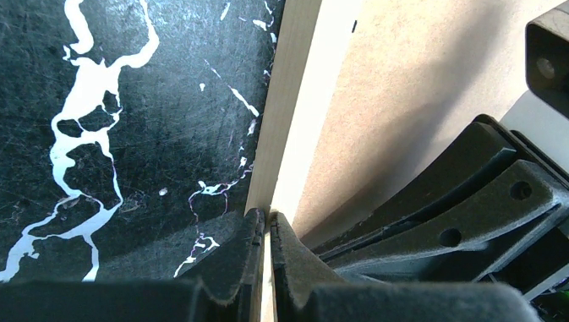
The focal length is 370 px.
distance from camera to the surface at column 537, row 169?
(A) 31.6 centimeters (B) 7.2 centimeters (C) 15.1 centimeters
C
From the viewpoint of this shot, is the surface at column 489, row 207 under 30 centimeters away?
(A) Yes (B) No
A
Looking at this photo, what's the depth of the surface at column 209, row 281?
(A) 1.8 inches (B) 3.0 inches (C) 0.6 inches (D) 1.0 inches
B
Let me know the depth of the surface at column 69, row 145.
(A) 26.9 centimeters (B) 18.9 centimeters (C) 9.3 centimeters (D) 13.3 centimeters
C
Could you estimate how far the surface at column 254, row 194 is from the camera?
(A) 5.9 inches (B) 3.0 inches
A
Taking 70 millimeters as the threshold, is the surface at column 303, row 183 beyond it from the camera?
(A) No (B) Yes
B
